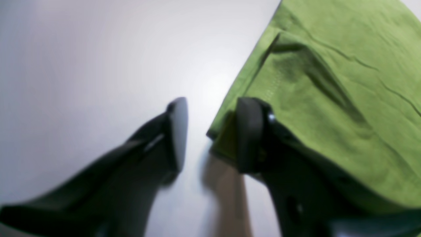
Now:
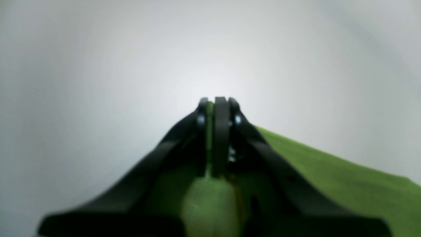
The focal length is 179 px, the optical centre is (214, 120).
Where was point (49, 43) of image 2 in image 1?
out of view
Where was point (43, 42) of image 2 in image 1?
out of view
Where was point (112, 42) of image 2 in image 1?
out of view
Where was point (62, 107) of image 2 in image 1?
out of view
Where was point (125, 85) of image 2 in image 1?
out of view
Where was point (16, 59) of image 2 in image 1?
out of view
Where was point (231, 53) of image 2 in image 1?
out of view
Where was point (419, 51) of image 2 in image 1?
out of view
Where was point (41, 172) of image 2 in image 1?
out of view
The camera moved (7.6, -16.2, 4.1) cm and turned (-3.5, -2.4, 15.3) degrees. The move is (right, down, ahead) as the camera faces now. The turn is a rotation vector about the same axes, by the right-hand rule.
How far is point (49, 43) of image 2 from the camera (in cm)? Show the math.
Same point in image 1: out of view, so can't triangulate
Depth by eye ≈ 13.5 cm
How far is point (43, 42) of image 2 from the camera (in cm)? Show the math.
Same point in image 1: out of view, so can't triangulate
Depth by eye ≈ 13.5 cm
